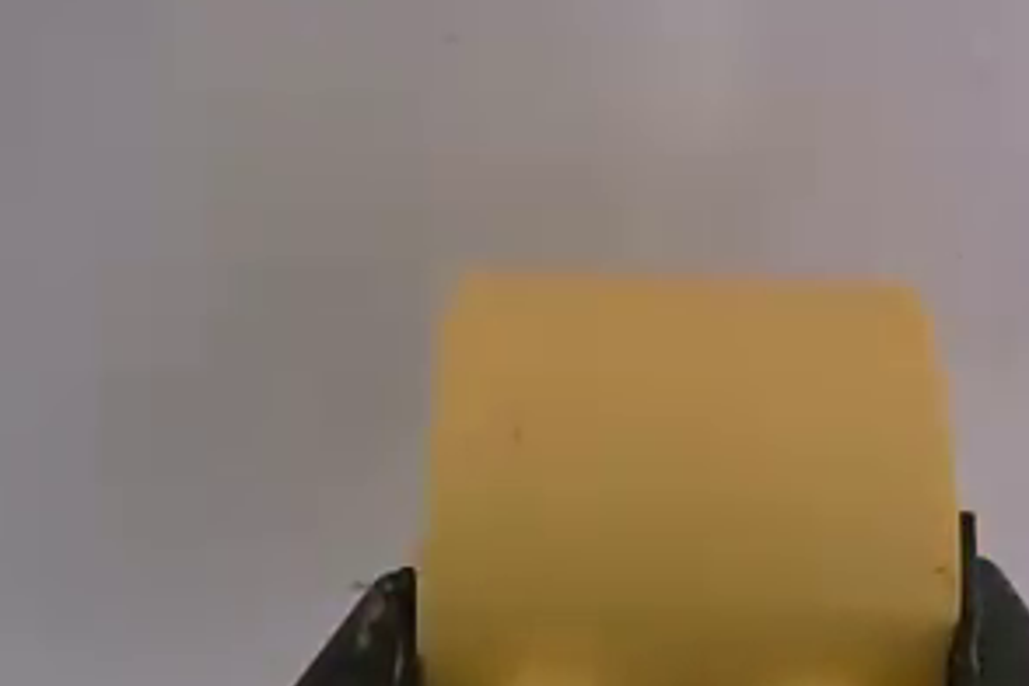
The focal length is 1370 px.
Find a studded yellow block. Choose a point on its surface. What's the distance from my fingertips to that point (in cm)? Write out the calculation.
Where the fingertips would meet: at (635, 656), depth: about 9.5 cm
Studded yellow block: at (687, 575), depth: about 7.9 cm
Forward = object depth - fingertip depth = 7.9 - 9.5 = -1.6 cm
Right of the fingertips: about 0.3 cm
Down from the fingertips: about -1.1 cm
Straight-line distance = sqrt(forward^2 + right^2 + down^2) = sqrt((-1.6)^2 + 0.3^2 + (-1.1)^2) = 2.0 cm
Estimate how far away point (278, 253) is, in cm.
12.8
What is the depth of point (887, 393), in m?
0.087
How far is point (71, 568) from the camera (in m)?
0.132
